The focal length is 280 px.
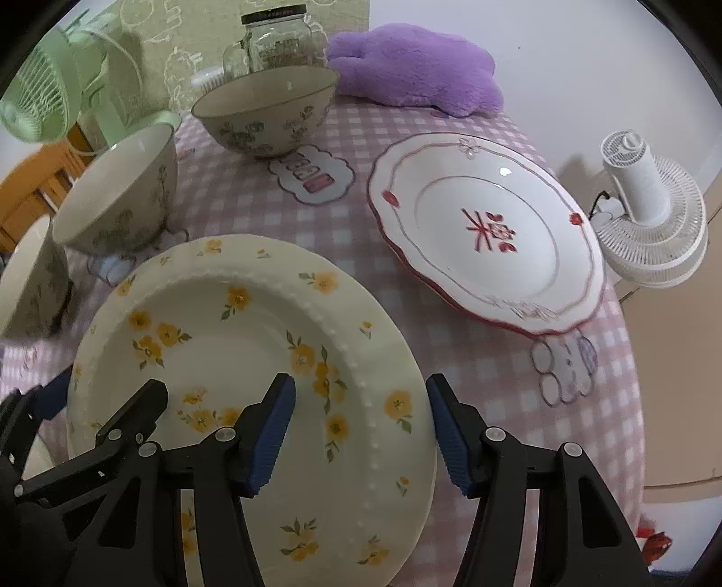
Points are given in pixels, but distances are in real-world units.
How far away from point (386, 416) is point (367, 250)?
106mm

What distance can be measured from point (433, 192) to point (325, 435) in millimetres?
175

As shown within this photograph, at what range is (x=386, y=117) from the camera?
9.89 inches

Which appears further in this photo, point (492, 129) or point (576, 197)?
point (576, 197)

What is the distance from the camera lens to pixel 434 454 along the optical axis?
0.298ft

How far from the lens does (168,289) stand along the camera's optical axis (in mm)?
121

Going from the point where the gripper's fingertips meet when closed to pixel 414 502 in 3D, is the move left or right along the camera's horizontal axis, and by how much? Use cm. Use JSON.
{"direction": "right", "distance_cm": 1.9}

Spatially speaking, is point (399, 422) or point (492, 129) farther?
point (492, 129)

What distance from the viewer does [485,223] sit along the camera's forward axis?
17.9 cm

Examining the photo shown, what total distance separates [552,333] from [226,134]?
9.53 inches

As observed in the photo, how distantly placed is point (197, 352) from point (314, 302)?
7.3 cm

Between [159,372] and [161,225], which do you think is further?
[161,225]

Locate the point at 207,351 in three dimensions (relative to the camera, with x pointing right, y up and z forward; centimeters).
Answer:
(-8.0, -2.2, 13.0)

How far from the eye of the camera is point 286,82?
0.192m

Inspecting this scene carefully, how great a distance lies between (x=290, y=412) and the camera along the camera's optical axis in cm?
10.8

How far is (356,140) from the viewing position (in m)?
0.228

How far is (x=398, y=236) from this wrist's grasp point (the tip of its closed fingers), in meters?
0.076

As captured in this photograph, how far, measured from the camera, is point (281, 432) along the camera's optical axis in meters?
0.093

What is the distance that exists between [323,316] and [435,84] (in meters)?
0.303

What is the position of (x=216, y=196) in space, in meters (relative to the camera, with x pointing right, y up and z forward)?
(-0.118, 0.094, 0.195)

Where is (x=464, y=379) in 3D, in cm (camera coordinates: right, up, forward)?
(5.6, -3.7, 13.8)

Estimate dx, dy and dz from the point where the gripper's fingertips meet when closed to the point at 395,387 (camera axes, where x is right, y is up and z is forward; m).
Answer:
(0.013, 0.007, -0.027)

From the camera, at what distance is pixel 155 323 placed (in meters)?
0.123

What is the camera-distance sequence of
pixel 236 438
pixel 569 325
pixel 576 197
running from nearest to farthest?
pixel 236 438, pixel 569 325, pixel 576 197

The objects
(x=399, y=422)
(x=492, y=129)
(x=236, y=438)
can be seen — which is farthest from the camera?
(x=492, y=129)

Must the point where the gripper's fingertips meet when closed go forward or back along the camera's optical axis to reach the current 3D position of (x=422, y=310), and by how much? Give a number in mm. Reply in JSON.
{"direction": "forward", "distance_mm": 25}

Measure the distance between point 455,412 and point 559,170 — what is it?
616mm
